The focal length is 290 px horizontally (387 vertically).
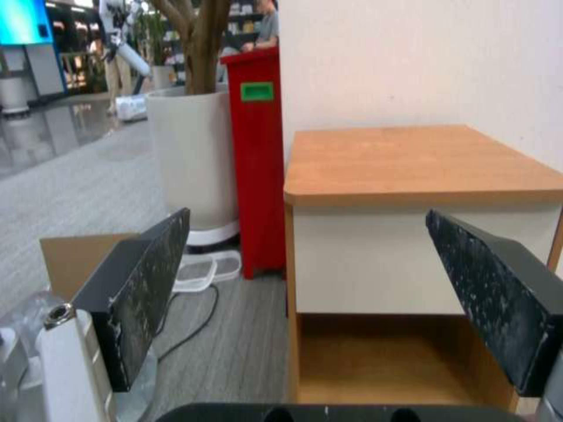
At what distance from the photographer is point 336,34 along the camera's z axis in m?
0.656

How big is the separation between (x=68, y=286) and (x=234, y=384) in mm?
583

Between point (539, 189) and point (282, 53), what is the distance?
528mm

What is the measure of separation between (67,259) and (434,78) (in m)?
1.073

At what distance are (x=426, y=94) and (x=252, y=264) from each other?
2.200 ft

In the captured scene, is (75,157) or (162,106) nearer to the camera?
(162,106)

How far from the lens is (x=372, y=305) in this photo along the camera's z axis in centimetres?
45.0

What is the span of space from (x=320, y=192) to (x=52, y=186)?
7.269 ft

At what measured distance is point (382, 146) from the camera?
54.3 centimetres

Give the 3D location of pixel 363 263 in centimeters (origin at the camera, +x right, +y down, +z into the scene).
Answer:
(12.3, 5.9, 42.8)

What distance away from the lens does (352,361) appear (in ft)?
2.154

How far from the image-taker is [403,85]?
673 mm

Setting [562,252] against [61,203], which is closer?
[562,252]

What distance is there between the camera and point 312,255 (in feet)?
1.422

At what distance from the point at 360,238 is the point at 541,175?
25.1cm

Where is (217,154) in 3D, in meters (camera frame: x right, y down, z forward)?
(-0.229, -0.152, 1.016)

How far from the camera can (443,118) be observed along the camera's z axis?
2.246ft

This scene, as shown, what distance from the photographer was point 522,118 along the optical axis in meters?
0.671

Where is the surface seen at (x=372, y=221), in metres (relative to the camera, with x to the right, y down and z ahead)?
(0.129, 0.011, 0.404)

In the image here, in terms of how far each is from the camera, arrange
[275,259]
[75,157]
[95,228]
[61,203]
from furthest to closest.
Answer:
[75,157] > [61,203] > [95,228] > [275,259]

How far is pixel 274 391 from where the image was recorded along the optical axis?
0.689 metres

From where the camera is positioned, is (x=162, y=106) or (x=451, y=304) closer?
(x=451, y=304)

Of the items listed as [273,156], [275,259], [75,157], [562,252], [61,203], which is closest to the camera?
[562,252]
